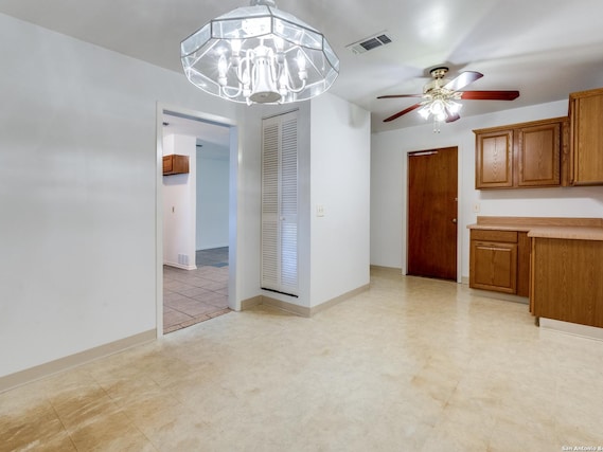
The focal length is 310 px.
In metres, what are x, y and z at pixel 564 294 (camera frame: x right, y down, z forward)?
(2.47, 0.65, 2.77)

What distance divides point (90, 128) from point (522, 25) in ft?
11.0

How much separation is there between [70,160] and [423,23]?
2.81 m

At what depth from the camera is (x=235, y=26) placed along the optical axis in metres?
1.33

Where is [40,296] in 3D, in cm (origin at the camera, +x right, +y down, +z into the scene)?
(-187, 51, 228)

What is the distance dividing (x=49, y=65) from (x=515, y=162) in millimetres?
4913

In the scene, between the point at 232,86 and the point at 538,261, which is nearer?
the point at 232,86

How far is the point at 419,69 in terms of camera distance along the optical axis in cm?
290

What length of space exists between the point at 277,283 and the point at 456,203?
10.2 feet

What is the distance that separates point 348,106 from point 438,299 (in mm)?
2738

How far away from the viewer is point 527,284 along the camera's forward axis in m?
3.57

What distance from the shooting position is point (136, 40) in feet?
8.01

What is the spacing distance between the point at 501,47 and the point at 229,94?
2.28m

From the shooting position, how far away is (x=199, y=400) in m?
1.96

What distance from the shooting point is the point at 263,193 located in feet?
12.5

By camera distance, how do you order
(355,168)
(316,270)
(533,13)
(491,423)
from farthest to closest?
1. (355,168)
2. (316,270)
3. (533,13)
4. (491,423)

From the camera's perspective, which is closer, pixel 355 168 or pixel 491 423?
pixel 491 423

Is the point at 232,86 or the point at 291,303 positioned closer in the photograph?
the point at 232,86

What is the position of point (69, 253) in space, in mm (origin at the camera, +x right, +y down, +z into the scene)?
(-1760, 210, 2407)

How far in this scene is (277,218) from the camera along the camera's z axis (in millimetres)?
3650

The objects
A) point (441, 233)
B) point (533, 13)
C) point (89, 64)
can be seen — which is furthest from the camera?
point (441, 233)

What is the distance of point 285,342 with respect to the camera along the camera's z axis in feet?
9.04

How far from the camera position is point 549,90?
136 inches
